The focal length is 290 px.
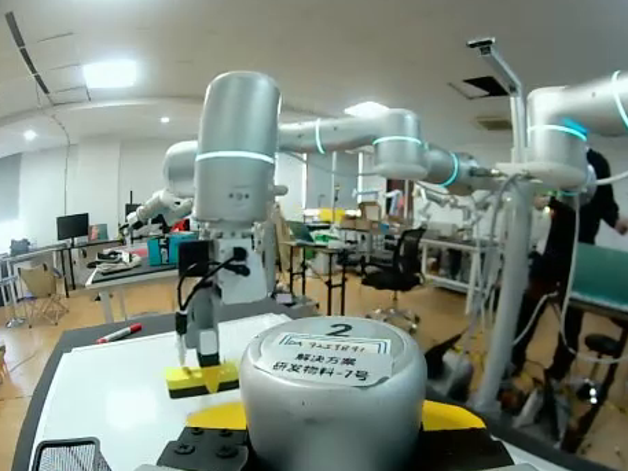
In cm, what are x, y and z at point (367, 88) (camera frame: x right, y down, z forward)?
(63.7, -192.7, 338.5)

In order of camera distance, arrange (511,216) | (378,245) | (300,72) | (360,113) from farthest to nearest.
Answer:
(378,245)
(360,113)
(300,72)
(511,216)

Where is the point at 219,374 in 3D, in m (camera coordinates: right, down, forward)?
(-0.123, 0.169, 0.322)

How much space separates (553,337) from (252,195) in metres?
2.84

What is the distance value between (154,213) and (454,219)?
3.77 meters

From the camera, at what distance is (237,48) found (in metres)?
2.42

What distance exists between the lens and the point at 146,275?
4.386 ft

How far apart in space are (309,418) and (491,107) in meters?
4.31

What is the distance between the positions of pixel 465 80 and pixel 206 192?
343.2 centimetres

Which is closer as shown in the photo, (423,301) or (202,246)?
(202,246)

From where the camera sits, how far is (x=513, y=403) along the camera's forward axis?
890mm

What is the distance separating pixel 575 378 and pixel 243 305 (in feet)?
7.03

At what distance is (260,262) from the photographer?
346 millimetres

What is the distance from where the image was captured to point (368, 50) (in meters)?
2.43

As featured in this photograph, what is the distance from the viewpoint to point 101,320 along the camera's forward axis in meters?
2.47

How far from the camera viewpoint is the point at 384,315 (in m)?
2.63

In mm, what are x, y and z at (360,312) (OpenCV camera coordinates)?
(476, 786, 2881)

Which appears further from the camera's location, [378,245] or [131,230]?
[378,245]

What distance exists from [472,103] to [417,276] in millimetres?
2591

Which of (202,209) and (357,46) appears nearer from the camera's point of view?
(202,209)

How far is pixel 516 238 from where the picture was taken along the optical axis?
810 mm

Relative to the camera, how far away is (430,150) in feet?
2.41

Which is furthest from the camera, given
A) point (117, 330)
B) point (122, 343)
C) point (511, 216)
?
point (511, 216)
